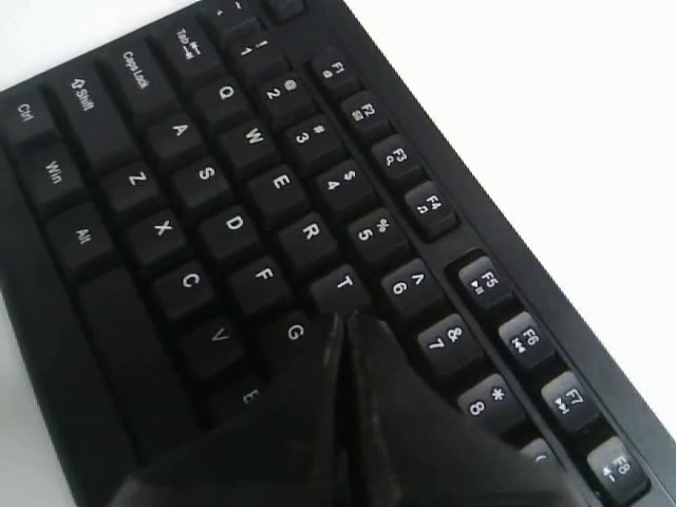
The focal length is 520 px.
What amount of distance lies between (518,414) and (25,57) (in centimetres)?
20.7

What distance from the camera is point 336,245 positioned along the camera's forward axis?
155 millimetres

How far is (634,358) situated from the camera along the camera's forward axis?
0.17 meters

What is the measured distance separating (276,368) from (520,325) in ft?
0.23

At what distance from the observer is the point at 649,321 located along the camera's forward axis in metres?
0.17

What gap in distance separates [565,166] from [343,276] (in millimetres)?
97

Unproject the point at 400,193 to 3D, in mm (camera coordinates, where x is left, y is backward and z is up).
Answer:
(-20, -162, 12)

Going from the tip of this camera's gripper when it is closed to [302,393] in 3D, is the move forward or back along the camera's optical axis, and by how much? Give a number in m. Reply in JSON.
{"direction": "back", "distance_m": 0.041}

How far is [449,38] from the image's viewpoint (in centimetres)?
20.7

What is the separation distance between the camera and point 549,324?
5.91 inches

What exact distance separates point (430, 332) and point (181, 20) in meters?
0.14

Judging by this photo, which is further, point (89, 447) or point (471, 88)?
point (471, 88)

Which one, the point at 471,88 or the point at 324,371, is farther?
the point at 471,88

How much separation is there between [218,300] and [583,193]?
0.434 ft

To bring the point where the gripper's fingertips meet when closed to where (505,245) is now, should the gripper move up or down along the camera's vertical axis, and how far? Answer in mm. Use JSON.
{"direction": "up", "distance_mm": 30}

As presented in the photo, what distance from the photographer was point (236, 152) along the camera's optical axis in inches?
6.48

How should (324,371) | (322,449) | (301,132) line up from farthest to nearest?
(301,132) → (324,371) → (322,449)

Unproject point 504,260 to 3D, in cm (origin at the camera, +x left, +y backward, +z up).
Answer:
(-5.0, -15.6, -0.8)

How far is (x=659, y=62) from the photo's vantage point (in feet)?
0.69

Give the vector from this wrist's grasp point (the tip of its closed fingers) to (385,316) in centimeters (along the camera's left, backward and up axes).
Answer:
(-1.2, -3.1, 1.0)

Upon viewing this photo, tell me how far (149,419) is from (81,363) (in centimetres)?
2.6

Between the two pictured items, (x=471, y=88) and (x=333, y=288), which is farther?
(x=471, y=88)

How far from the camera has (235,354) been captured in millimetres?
145

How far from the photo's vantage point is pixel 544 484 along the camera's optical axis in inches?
2.07

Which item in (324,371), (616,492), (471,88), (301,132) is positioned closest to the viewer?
(324,371)

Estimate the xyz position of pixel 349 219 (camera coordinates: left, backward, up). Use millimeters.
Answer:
(-4, -160, 4)

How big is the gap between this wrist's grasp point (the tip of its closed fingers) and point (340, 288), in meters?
0.04
